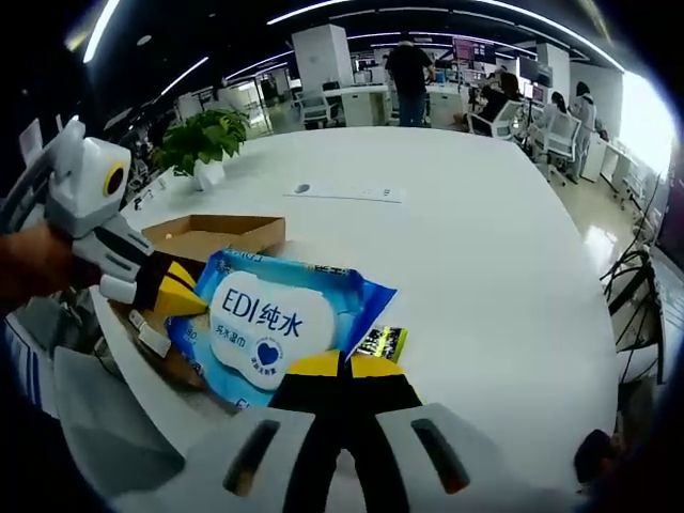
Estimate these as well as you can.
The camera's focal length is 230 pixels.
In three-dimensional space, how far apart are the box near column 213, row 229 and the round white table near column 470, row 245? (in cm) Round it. 53
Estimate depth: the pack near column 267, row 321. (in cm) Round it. 13
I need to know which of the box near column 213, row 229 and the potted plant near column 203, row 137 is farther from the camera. potted plant
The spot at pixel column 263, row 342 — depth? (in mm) 128
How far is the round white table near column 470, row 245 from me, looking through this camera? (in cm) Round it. 33
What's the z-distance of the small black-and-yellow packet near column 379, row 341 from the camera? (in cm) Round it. 25
